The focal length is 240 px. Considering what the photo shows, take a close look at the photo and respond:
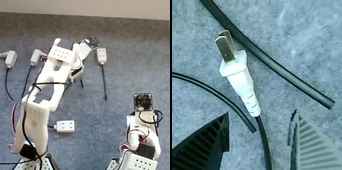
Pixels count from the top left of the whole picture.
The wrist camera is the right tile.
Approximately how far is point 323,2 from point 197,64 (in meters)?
0.08

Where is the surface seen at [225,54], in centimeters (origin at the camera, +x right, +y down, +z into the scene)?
(-1.7, -1.6, 12.4)

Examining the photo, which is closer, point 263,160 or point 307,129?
point 307,129

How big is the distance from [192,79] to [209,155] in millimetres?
61

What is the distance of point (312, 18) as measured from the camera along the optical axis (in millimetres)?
133

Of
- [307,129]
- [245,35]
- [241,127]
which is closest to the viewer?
[307,129]

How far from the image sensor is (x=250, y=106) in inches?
5.70

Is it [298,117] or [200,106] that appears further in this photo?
[200,106]

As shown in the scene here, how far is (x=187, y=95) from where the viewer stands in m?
0.15

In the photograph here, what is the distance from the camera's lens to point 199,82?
0.479 ft

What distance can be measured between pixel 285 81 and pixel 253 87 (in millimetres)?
20

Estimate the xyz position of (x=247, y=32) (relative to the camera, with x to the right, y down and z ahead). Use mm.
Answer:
(-6, -30, 136)

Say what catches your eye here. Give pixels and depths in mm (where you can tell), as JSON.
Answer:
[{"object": "thick black cable", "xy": [285, 70]}, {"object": "white two-prong plug", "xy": [237, 70], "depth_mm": 124}]

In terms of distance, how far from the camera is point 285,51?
5.51 inches

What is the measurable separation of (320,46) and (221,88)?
0.211 feet

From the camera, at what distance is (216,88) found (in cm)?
14.9

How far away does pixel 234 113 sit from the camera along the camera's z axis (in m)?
0.15

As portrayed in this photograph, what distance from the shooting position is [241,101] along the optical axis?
15.2cm
